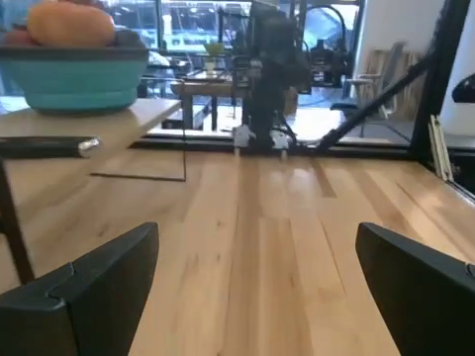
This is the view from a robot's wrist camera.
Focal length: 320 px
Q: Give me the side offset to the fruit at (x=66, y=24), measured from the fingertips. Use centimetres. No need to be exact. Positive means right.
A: -19
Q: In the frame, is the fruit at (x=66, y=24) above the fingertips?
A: yes
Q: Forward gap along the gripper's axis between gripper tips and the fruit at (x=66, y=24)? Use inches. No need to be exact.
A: 11
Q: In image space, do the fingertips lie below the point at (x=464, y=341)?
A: no
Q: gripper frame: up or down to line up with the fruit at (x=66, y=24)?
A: up
